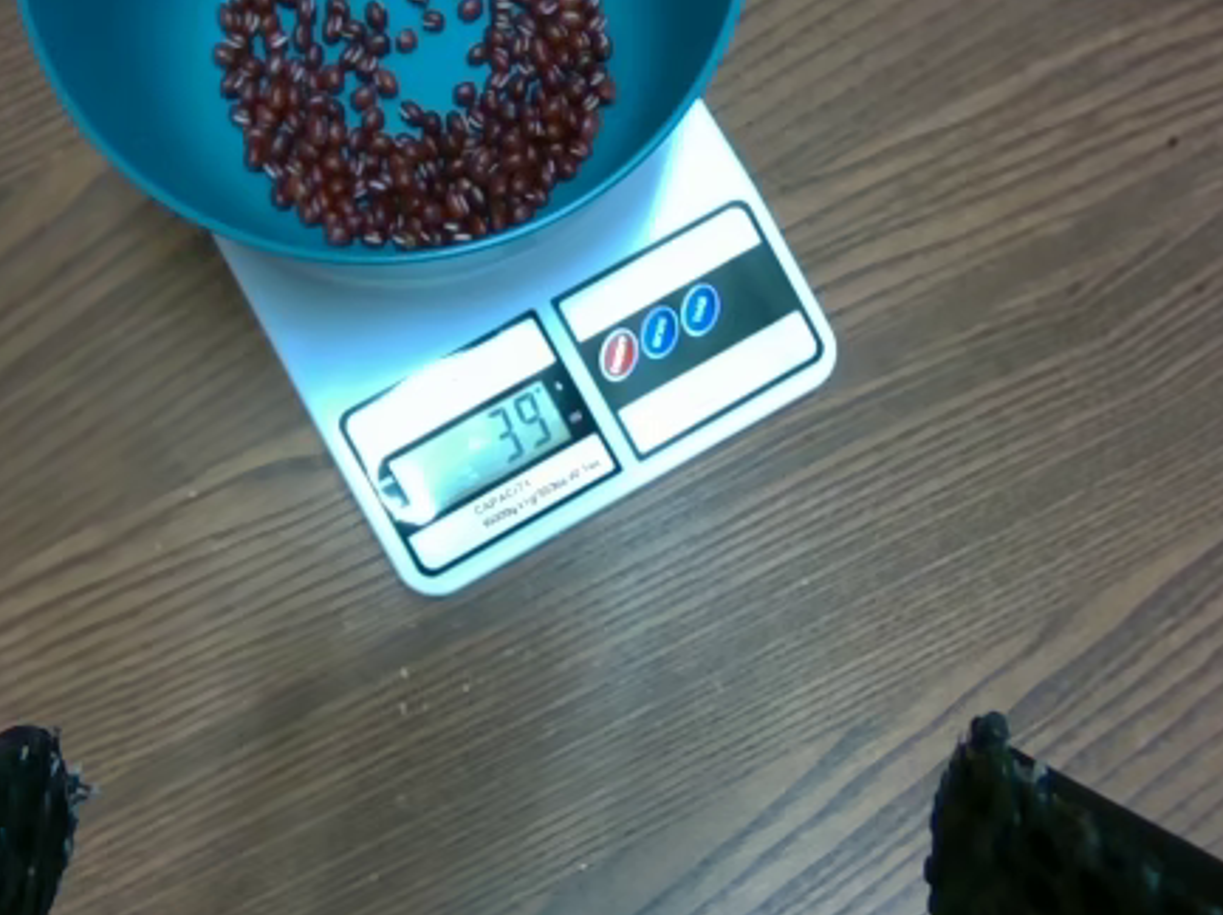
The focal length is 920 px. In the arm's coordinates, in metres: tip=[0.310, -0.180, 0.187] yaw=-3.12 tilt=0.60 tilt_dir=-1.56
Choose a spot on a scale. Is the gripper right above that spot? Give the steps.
Scale: at (758, 371)
Going straight down, the gripper lands at: (507, 651)
Error right in the picture ~ 0.076 m
Error up in the picture ~ 0.086 m
Picture right, in the arm's axes = (cos(yaw), sin(yaw)) = (cos(-3.12), sin(-3.12)) = (-1.000, -0.022)
Picture up, in the arm's axes = (-sin(yaw), cos(yaw)) = (0.022, -1.000)
Move = error right * picture right + error up * picture up = 0.076 * (-1.000, -0.022) + 0.086 * (0.022, -1.000) = (-0.074, -0.088) m
New position = tip + move = (0.310, -0.180) + (-0.074, -0.088) = (0.236, -0.268) m
Length of the move = sqrt((-0.074)**2 + (-0.088)**2) = 0.115 m
Lined up (within 0.02 m)? 0.115 >= 0.02, so no
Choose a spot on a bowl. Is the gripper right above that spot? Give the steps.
Bowl: at (108, 142)
Going straight down, the gripper lands at: (507, 651)
Error right in the picture ~ -0.088 m
Error up in the picture ~ 0.114 m
Picture right, in the arm's axes = (cos(yaw), sin(yaw)) = (cos(-3.12), sin(-3.12)) = (-1.000, -0.022)
Picture up, in the arm's axes = (-sin(yaw), cos(yaw)) = (0.022, -1.000)
Move = error right * picture right + error up * picture up = -0.088 * (-1.000, -0.022) + 0.114 * (0.022, -1.000) = (0.091, -0.112) m
New position = tip + move = (0.310, -0.180) + (0.091, -0.112) = (0.401, -0.292) m
Length of the move = sqrt(0.091**2 + (-0.112)**2) = 0.144 m
Lined up (within 0.02 m)? 0.144 >= 0.02, so no
